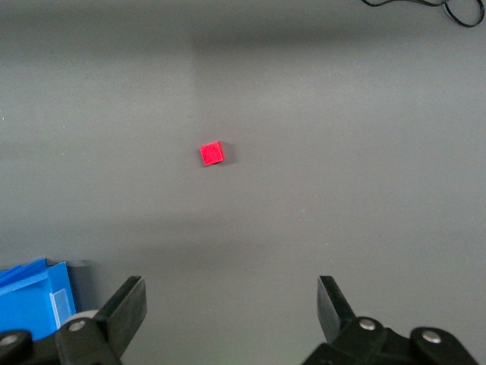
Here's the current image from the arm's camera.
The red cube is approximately 1.6 in in width.
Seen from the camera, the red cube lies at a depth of 22.1 in.
